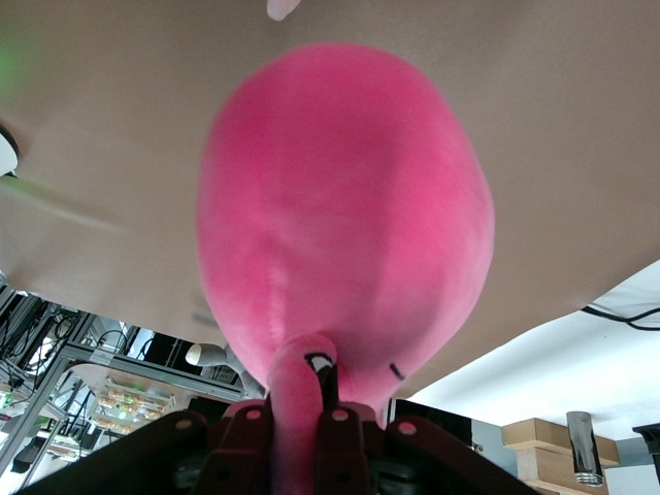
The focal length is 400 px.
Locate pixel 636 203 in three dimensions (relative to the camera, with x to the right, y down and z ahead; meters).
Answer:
(0.368, -0.058, 0.479)

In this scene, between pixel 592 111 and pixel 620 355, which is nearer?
pixel 592 111

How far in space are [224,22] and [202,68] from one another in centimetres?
6.4

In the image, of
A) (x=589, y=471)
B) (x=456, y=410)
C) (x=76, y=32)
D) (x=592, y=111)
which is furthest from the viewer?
(x=456, y=410)

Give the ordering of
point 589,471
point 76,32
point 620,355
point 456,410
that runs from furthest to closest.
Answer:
point 456,410, point 589,471, point 620,355, point 76,32

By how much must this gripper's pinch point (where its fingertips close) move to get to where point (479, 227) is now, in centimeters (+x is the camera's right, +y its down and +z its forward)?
(7.5, -7.3, 1.3)

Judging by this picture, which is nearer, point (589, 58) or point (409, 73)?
point (409, 73)

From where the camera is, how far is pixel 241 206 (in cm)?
16.1

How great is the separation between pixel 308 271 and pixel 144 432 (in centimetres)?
7.1

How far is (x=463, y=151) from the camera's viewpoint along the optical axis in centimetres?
18.2

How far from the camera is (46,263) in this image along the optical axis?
3.042 ft

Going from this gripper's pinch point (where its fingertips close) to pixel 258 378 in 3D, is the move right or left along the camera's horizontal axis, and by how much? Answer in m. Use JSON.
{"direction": "left", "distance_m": 0.019}

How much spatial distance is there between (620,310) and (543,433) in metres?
0.750

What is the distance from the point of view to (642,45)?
0.342 meters

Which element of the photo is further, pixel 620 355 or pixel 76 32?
pixel 620 355

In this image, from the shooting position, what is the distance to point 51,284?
1.029 meters

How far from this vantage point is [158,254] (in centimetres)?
79.6

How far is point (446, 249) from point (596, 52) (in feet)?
1.045

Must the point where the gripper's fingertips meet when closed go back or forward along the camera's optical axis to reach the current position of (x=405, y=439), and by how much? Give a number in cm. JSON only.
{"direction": "back", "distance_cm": 5.8}

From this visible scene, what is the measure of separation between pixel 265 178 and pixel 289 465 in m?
0.103

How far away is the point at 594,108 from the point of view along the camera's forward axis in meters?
0.394

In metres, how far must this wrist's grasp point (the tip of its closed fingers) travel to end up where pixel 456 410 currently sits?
1.348

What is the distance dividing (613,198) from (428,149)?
1.420ft

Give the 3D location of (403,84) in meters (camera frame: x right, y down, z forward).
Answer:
(0.032, -0.075, 0.179)

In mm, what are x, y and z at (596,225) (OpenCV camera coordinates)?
(346, -35, 520)

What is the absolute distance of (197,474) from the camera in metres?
0.106

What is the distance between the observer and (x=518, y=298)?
0.698 metres
